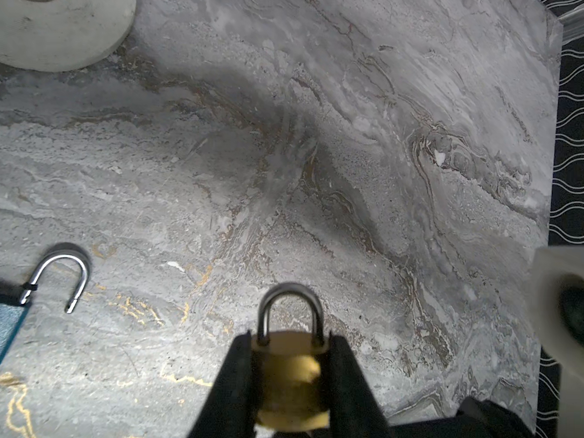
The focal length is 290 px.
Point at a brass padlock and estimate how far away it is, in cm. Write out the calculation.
Position in the image: (289, 353)
Opposite edges: (254, 359), (324, 355)
Span in the image = √((324 − 254)² + (359 − 355)²) = 70 px
Actual span ≈ 1.9 cm
Depth = focal length × actual span / span in the image = 290 × 1.9 / 70 = 7.9 cm
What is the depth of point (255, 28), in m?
0.267
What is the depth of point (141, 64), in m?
0.225
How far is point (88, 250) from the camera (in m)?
0.208
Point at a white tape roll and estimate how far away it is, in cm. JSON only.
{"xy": [61, 33], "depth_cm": 19.5}
